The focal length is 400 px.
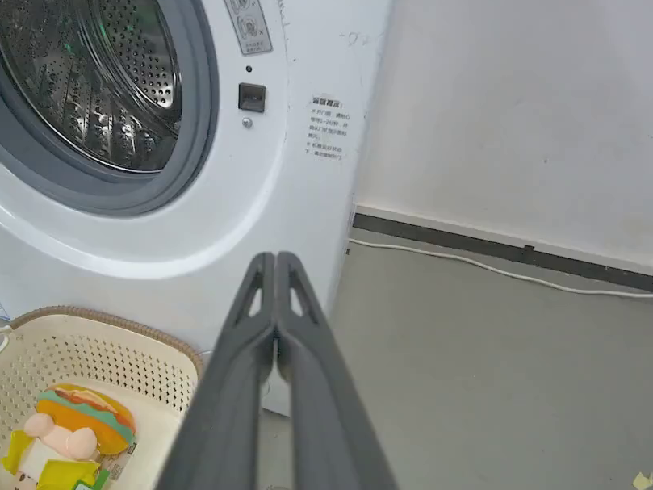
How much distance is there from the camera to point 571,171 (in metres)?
0.835

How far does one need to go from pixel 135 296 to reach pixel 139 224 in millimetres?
109

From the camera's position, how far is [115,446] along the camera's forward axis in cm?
48.0

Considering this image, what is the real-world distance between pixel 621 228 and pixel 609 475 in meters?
0.490

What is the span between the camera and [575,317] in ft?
2.861

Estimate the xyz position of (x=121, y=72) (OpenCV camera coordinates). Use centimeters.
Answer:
(-23.9, -20.3, 42.8)

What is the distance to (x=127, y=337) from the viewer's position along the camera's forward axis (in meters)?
0.524

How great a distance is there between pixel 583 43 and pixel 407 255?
19.61 inches

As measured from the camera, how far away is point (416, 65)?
76.9 centimetres

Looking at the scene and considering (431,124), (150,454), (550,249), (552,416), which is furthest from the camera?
(550,249)

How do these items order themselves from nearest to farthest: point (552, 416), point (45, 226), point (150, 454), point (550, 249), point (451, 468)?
point (45, 226) < point (150, 454) < point (451, 468) < point (552, 416) < point (550, 249)

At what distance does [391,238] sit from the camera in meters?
0.990

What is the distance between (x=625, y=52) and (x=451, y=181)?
13.56 inches

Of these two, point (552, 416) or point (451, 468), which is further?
point (552, 416)

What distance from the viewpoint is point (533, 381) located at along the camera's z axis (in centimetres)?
74.0

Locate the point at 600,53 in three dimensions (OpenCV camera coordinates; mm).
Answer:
(453, -319, 711)

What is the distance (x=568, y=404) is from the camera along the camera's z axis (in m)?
0.714

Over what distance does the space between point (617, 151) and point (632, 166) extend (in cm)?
4.5

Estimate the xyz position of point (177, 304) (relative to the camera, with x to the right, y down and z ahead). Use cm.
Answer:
(-18.5, 7.5, 47.3)

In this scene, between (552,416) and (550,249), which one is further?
(550,249)

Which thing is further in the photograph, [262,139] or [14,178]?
[14,178]

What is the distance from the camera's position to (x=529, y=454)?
2.093ft

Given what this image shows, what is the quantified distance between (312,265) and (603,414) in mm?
620
